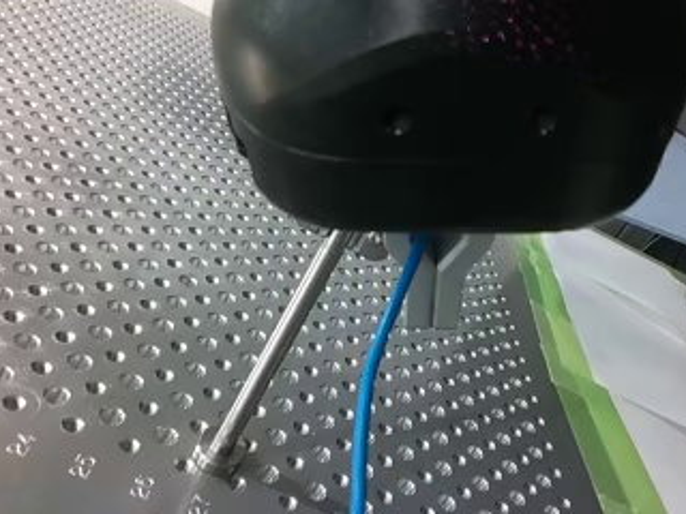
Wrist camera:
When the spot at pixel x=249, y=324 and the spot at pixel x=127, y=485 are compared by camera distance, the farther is the spot at pixel x=249, y=324.
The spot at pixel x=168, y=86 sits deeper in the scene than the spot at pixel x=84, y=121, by 4.5in.
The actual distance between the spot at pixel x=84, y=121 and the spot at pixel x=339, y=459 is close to 11.0in.
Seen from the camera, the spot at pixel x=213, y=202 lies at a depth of 16.1in.
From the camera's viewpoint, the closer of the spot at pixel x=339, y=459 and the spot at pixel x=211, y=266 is the spot at pixel x=339, y=459.
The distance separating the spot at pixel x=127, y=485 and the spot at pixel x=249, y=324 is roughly 4.5in.
